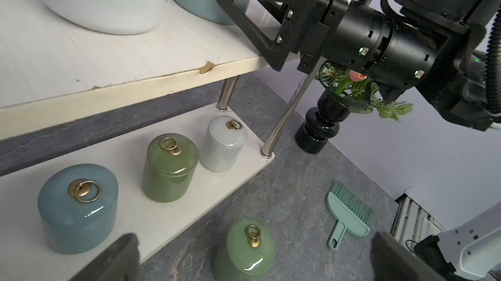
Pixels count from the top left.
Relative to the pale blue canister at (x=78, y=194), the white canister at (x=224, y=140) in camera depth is farther.
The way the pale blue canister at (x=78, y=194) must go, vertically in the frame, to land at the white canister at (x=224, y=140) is up.
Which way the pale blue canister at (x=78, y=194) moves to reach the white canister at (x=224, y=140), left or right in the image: right.
